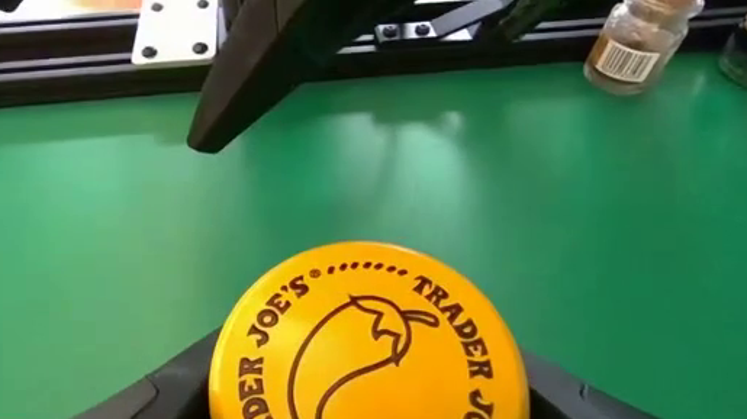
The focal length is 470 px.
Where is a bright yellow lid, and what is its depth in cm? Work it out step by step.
Pixel: (367, 384)
Opposite edges: (211, 379), (525, 379)
Apparent size = 525 - 211 = 314 px
Real size ~ 4.6 cm
Distance = focal length * real size / apparent size = 470 * 4.6 / 314 = 6.9 cm
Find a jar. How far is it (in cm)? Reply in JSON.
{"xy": [644, 31], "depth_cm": 26.1}
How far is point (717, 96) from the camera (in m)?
0.284
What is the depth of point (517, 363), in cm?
6.9
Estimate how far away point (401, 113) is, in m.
0.273
